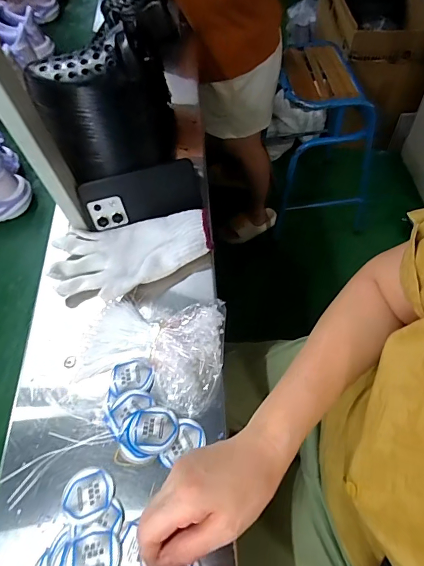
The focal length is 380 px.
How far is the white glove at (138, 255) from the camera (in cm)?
52.1
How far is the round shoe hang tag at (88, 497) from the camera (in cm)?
38.6
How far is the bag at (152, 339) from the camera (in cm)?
45.2
